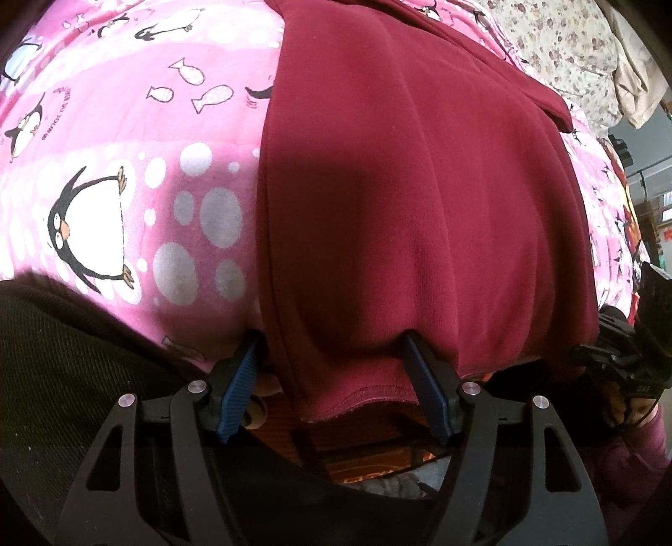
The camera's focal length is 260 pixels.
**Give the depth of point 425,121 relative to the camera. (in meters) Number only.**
0.11

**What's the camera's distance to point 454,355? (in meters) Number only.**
0.11

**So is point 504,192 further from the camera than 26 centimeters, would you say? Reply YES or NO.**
NO

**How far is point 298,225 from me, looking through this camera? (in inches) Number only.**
4

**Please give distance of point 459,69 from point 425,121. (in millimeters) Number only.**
81

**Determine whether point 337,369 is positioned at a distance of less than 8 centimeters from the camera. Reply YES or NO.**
NO

